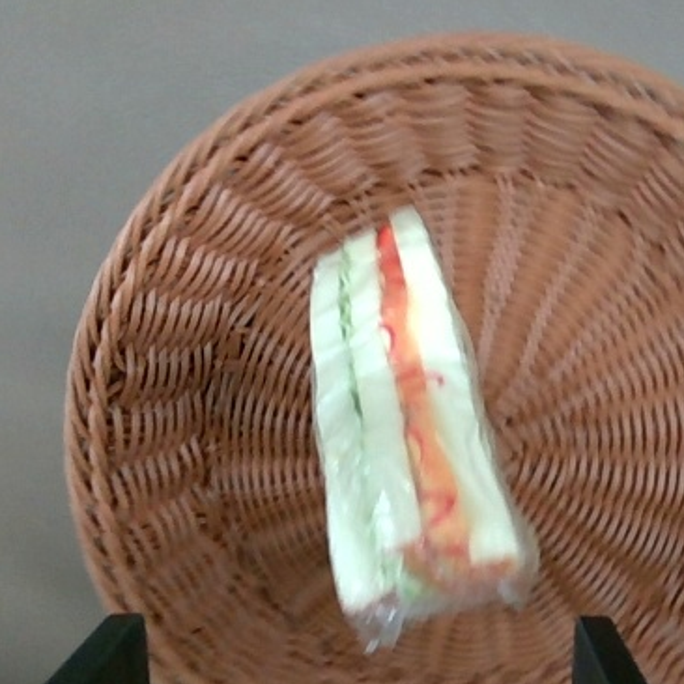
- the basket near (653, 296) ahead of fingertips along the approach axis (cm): 14.0
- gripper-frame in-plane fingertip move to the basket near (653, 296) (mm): right 107 and up 70
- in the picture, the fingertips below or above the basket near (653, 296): below
